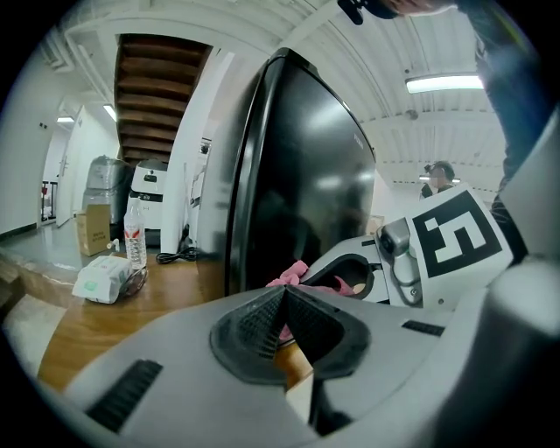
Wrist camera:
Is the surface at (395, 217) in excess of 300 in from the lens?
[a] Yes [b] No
[b]
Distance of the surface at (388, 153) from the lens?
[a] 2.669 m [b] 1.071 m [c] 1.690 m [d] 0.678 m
[a]
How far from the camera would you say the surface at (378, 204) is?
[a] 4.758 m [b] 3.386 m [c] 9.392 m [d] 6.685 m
[a]
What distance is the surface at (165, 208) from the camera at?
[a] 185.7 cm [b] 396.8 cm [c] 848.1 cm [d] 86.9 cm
[d]
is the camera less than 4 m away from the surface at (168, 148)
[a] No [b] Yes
[b]
